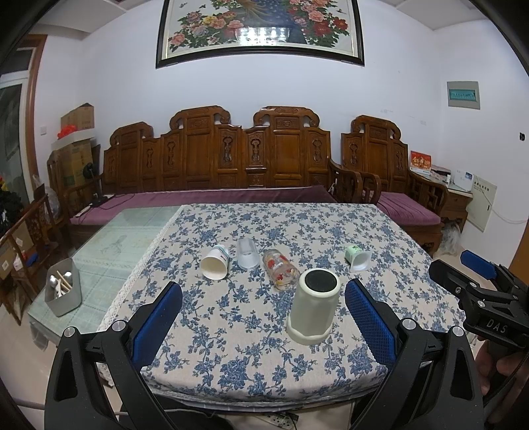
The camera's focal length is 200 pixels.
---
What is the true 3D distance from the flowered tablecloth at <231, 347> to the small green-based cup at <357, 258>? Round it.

39 centimetres.

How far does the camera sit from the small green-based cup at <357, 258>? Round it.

51 centimetres.

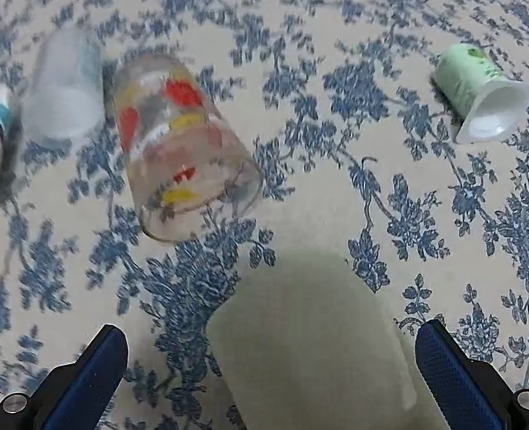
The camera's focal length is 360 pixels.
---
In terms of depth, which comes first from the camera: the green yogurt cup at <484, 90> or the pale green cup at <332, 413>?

The pale green cup.

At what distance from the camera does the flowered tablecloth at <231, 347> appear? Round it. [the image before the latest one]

33 centimetres.

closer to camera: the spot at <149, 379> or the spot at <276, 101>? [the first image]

The spot at <149, 379>.

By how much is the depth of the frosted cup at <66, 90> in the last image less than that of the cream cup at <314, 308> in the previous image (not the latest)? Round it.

8 centimetres.

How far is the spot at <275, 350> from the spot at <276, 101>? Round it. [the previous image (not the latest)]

164 centimetres.

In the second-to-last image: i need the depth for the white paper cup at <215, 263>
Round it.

49 centimetres.

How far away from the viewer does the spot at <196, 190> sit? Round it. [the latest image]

22 centimetres.

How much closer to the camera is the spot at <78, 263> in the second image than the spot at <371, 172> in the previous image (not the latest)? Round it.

135 centimetres.

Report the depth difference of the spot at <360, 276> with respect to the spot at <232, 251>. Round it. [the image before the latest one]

-11 centimetres.

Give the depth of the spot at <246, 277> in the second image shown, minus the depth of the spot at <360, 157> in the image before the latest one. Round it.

-132 centimetres.

